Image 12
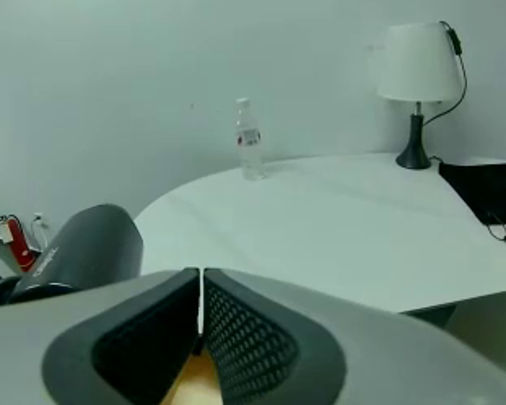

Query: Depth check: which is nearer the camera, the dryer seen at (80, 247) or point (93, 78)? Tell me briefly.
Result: Going with the dryer seen at (80, 247).
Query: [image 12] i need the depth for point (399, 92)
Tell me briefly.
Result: I'd estimate 49.2 centimetres.
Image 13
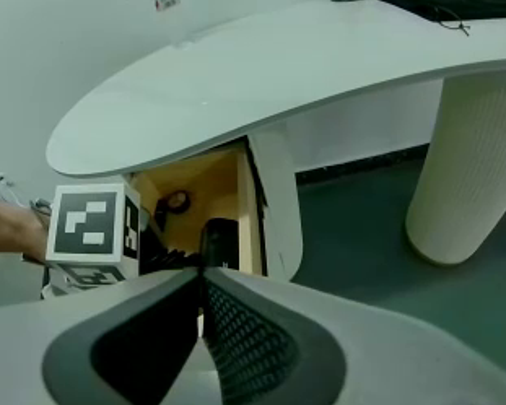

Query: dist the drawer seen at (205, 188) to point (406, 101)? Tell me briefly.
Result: Just about 83.9 centimetres.
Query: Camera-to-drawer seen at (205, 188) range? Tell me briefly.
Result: It's roughly 49.5 centimetres from the lens.
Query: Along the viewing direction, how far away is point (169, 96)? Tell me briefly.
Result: I'd say 33.7 centimetres.
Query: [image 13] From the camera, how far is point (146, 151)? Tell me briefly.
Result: 25.3 centimetres or so.
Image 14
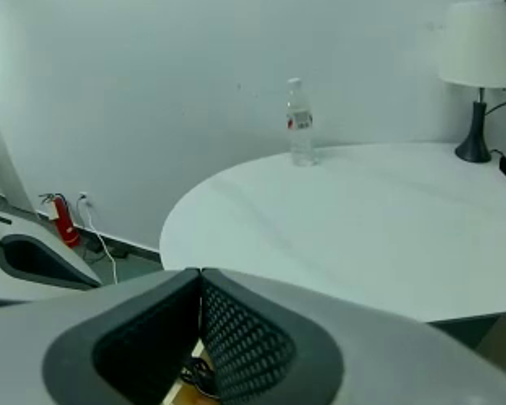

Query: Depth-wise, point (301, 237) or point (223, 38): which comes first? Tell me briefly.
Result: That would be point (301, 237).
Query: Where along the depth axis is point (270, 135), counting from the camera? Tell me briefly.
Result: Depth: 78.0 centimetres.
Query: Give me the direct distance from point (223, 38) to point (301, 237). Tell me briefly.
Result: ~61.4 centimetres
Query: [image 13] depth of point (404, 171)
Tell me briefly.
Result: Roughly 103.7 centimetres.
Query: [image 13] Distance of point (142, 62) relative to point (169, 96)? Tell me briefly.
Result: It comes to 33.4 centimetres.
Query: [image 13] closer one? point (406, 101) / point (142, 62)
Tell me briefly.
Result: Point (142, 62) is closest.
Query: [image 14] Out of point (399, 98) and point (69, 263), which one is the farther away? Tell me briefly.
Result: Farther: point (399, 98)
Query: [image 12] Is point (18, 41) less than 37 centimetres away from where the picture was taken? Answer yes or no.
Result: No
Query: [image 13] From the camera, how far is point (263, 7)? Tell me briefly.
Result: Approximately 56.4 centimetres.
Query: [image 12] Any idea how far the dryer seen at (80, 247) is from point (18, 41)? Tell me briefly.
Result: roughly 132.6 centimetres
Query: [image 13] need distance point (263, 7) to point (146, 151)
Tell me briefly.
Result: My estimate is 60.2 centimetres.
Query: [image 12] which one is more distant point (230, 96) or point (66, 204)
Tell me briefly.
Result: Point (66, 204) is further away.
